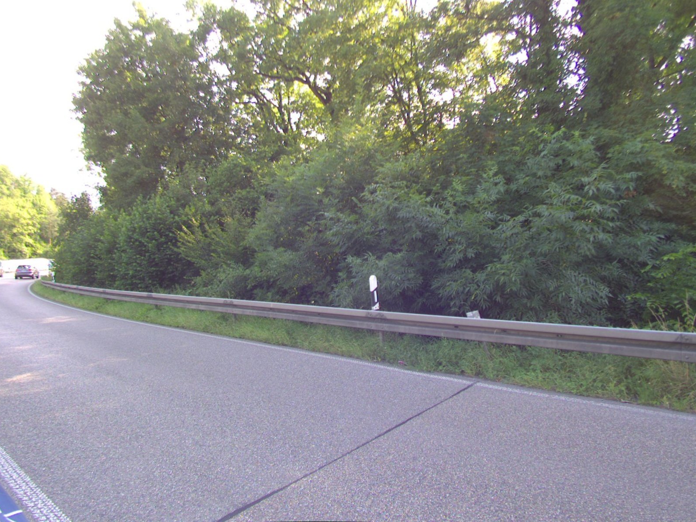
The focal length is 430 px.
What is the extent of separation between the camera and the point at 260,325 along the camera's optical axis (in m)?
9.09

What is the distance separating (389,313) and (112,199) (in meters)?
27.9

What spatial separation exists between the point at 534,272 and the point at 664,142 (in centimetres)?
365

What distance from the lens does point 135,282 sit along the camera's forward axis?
16.3 metres

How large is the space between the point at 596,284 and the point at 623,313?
1.89 meters

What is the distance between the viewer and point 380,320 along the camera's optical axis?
7.08 metres

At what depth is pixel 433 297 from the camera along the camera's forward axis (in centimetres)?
762

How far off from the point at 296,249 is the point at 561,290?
270 inches

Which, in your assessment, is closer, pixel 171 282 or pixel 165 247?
pixel 165 247

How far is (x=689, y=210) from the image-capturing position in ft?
34.4

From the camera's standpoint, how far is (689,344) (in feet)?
15.9

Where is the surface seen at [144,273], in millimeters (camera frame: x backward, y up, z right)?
(-16563, -465, -7985)

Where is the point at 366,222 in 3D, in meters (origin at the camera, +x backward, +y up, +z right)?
(-10.20, 0.88, 0.42)

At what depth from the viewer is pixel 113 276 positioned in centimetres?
1967

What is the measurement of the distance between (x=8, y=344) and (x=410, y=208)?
8089mm

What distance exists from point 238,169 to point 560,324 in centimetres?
2031

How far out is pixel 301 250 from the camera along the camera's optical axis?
1092 centimetres

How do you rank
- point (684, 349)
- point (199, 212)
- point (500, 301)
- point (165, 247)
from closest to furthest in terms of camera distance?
point (684, 349), point (500, 301), point (165, 247), point (199, 212)

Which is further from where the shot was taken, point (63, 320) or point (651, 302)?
point (63, 320)

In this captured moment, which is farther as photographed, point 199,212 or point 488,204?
point 199,212

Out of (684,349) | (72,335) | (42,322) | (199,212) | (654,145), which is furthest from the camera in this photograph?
(199,212)

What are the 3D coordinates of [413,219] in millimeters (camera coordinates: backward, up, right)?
(-8208, 746, 1208)

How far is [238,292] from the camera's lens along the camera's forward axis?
43.0ft
